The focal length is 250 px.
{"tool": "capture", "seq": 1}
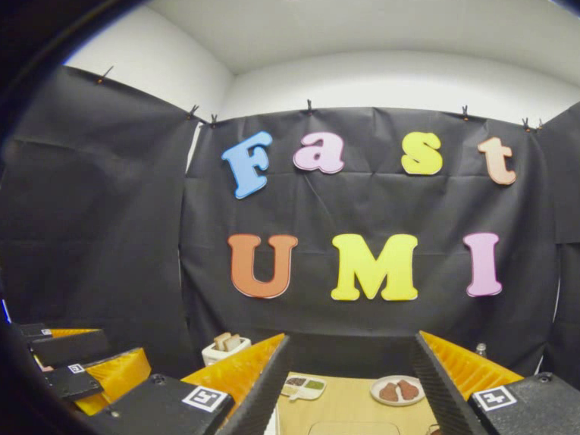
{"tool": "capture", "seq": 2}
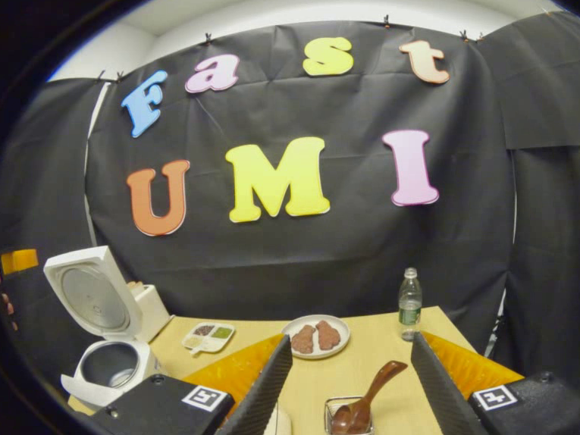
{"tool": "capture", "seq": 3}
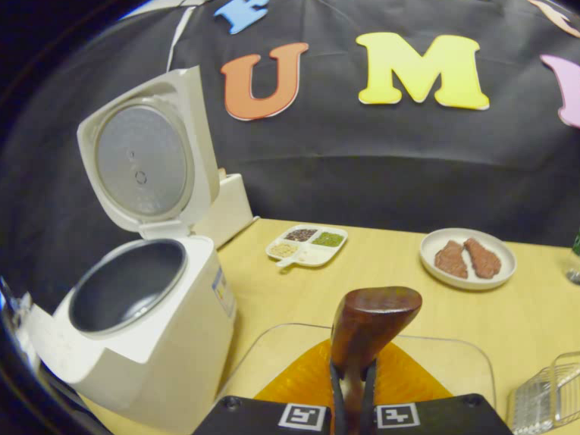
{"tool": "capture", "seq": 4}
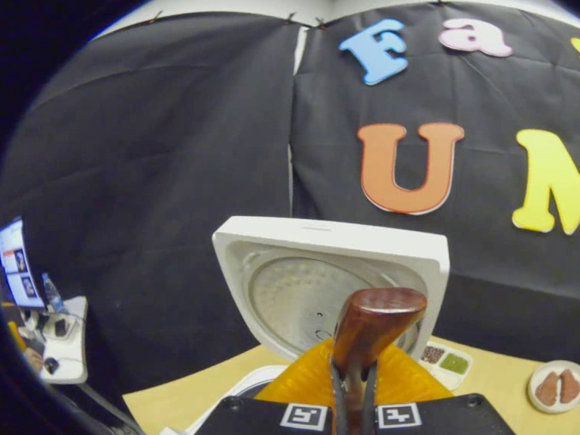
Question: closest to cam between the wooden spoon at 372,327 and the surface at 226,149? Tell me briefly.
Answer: The wooden spoon at 372,327, it seems.

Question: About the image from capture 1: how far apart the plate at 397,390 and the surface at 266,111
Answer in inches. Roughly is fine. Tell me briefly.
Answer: Looks like 62 inches.

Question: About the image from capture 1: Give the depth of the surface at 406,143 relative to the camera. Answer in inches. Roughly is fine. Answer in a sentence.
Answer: Its depth is about 41 inches.

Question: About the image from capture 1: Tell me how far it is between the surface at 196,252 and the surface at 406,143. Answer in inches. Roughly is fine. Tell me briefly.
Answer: Estimated: 45 inches.

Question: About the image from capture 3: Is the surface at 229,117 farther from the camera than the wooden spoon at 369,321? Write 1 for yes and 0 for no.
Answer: 1

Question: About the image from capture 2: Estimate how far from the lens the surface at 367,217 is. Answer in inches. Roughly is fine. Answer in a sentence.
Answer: I'd estimate 31 inches.

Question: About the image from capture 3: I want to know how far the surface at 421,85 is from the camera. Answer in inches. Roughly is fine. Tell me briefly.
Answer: 19 inches, roughly.

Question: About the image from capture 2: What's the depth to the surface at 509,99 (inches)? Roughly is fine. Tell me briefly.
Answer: Around 23 inches.

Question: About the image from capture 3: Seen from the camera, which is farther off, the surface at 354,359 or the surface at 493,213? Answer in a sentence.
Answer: That's the surface at 493,213.

